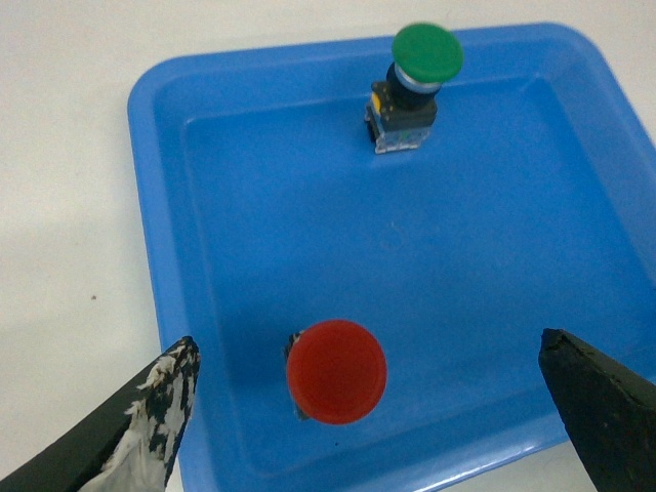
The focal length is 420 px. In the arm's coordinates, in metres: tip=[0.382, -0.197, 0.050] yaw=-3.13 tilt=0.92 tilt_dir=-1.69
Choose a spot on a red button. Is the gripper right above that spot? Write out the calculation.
Red button: at (335, 363)
Spot straight below the gripper: (334, 378)
Offset right in the picture: about 0.000 m
Offset up in the picture: about 0.005 m
Picture right, in the arm's axes = (cos(yaw), sin(yaw)) = (cos(-3.13), sin(-3.13)) = (-1.000, -0.012)
Picture up, in the arm's axes = (-sin(yaw), cos(yaw)) = (0.012, -1.000)
Move = offset right * picture right + offset up * picture up = 0.000 * (-1.000, -0.012) + 0.005 * (0.012, -1.000) = (0.000, -0.005) m
New position = tip + move = (0.382, -0.197) + (0.000, -0.005) = (0.382, -0.202) m
Distance to move = sqrt(0.000^2 + (-0.005)^2) = 0.005 m
Lined up (within 0.02 m)? 0.005 < 0.02, so yes
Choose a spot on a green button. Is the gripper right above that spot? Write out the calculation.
Green button: at (426, 51)
Spot straight below the gripper: (334, 378)
Offset right in the picture: about 0.051 m
Offset up in the picture: about 0.161 m
Picture right, in the arm's axes = (cos(yaw), sin(yaw)) = (cos(-3.13), sin(-3.13)) = (-1.000, -0.012)
Picture up, in the arm's axes = (-sin(yaw), cos(yaw)) = (0.012, -1.000)
Move = offset right * picture right + offset up * picture up = 0.051 * (-1.000, -0.012) + 0.161 * (0.012, -1.000) = (-0.049, -0.162) m
New position = tip + move = (0.382, -0.197) + (-0.049, -0.162) = (0.333, -0.359) m
Distance to move = sqrt((-0.049)^2 + (-0.162)^2) = 0.169 m
Lined up (within 0.02 m)? 0.169 >= 0.02, so no
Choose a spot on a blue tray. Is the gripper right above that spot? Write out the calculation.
Blue tray: at (482, 238)
Spot straight below the gripper: (334, 378)
Offset right in the picture: about 0.109 m
Offset up in the picture: about 0.093 m
Picture right, in the arm's axes = (cos(yaw), sin(yaw)) = (cos(-3.13), sin(-3.13)) = (-1.000, -0.012)
Picture up, in the arm's axes = (-sin(yaw), cos(yaw)) = (0.012, -1.000)
Move = offset right * picture right + offset up * picture up = 0.109 * (-1.000, -0.012) + 0.093 * (0.012, -1.000) = (-0.108, -0.094) m
New position = tip + move = (0.382, -0.197) + (-0.108, -0.094) = (0.274, -0.291) m
Distance to move = sqrt((-0.108)^2 + (-0.094)^2) = 0.143 m
Lined up (within 0.02 m)? 0.143 >= 0.02, so no
